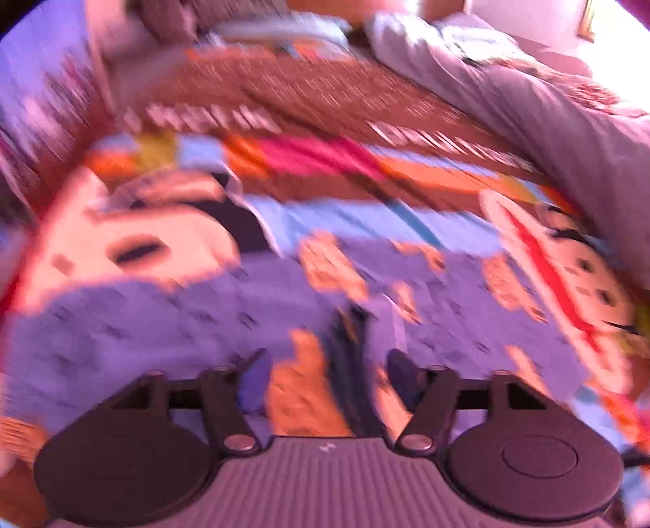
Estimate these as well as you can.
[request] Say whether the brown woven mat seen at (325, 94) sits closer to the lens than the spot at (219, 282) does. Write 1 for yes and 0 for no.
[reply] 0
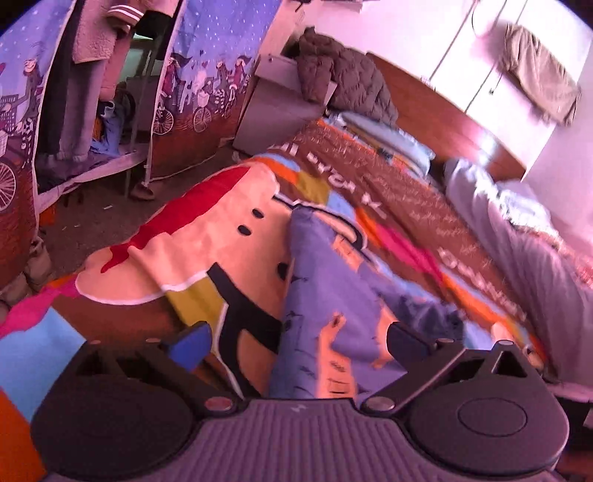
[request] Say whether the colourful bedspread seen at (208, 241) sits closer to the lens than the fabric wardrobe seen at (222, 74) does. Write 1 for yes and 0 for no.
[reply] 1
